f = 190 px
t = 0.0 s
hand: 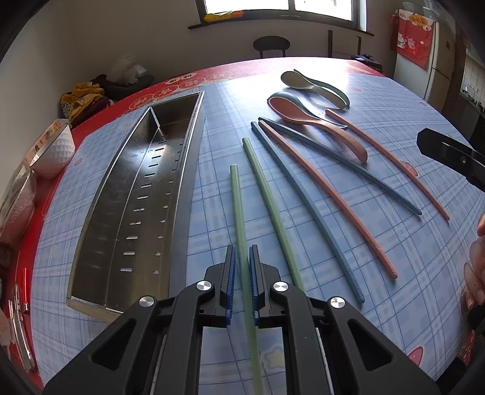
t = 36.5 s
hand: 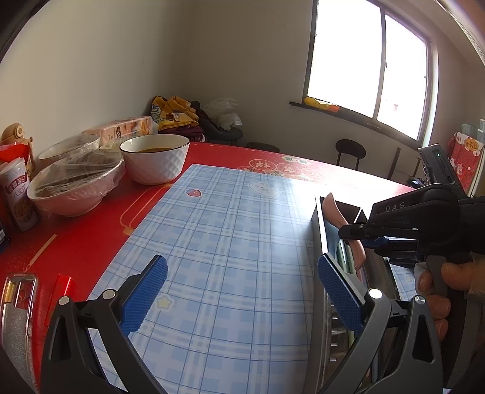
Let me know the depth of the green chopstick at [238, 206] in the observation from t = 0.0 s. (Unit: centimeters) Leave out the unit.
15.5

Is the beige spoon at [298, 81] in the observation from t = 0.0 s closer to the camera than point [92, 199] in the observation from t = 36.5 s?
nope

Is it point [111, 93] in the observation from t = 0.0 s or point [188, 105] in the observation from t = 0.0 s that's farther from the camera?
point [111, 93] in the observation from t = 0.0 s

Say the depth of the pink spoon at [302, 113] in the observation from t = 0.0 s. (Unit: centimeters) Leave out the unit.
21.7

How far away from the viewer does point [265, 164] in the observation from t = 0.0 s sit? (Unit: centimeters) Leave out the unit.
18.4

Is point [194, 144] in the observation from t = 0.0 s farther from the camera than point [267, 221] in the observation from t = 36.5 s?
nope

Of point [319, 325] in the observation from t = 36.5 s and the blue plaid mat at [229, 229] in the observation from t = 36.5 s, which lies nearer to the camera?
point [319, 325] in the observation from t = 36.5 s

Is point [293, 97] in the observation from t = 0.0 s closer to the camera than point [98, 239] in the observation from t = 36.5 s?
nope

